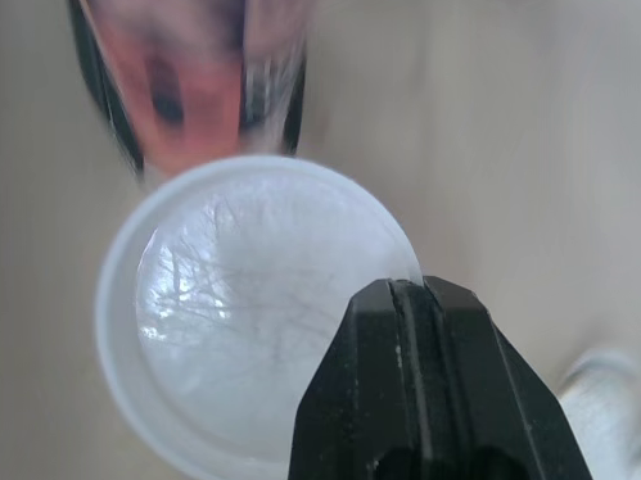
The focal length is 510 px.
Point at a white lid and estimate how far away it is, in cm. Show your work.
Location: (230, 276)
Edge pixels: (148, 443), (327, 168)
Size in pixels = √((327 − 148)² + (443 − 168)²) = 328 px
Real size ≈ 6.5 cm
Depth = focal length × real size ÷ size in pixels = 510 × 6.5 ÷ 328 = 10.1 cm
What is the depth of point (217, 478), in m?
0.102
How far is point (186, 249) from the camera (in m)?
0.106
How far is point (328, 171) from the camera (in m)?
0.108
